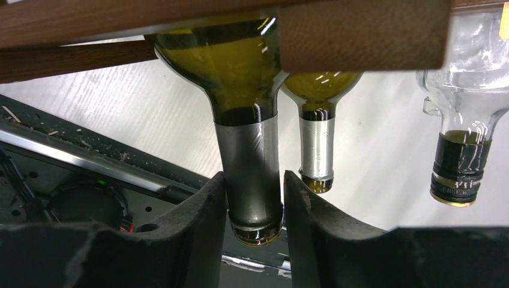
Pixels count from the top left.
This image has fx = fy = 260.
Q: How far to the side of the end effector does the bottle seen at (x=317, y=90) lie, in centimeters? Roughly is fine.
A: 4 cm to the right
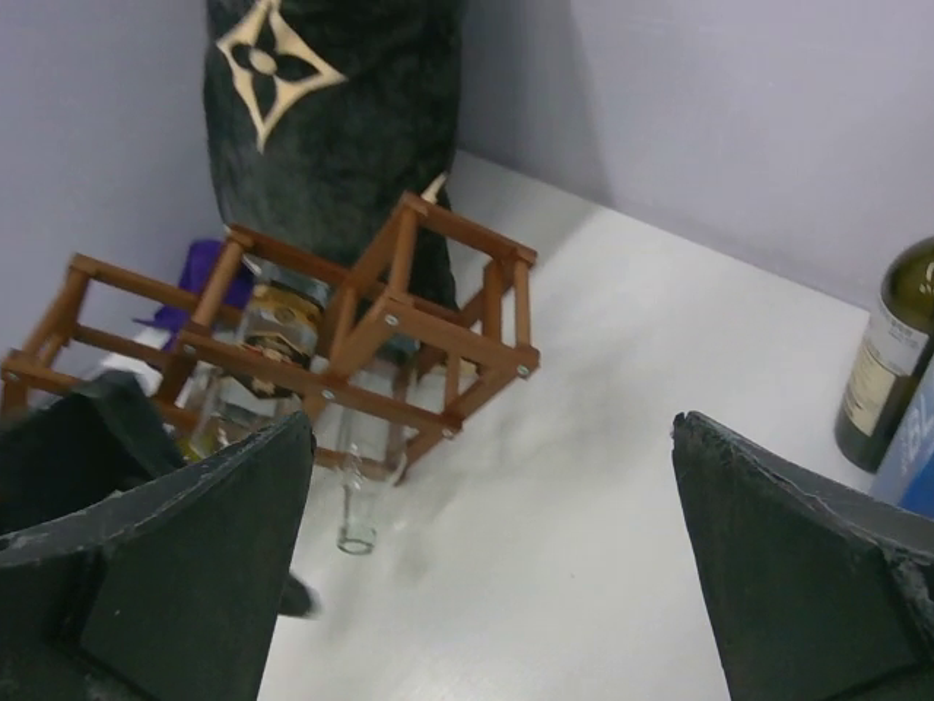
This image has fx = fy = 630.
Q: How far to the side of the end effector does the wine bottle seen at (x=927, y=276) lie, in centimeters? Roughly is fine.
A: 27 cm to the right
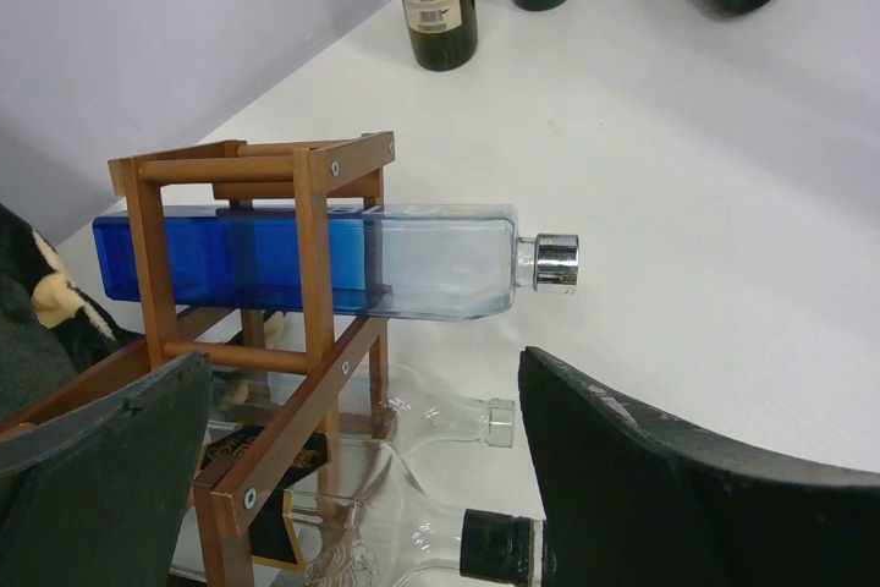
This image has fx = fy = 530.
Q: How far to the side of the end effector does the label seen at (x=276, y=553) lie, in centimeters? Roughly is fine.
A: 4 cm to the left
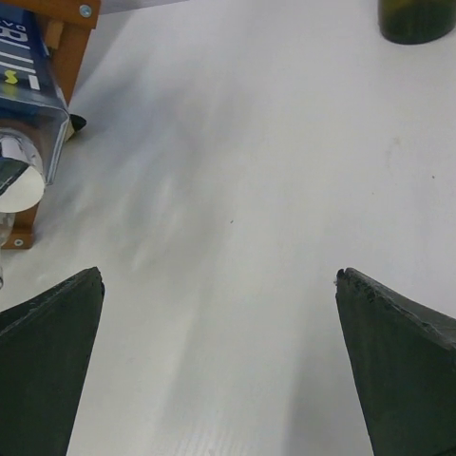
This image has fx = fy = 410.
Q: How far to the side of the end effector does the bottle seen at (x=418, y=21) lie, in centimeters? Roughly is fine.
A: 18 cm to the right
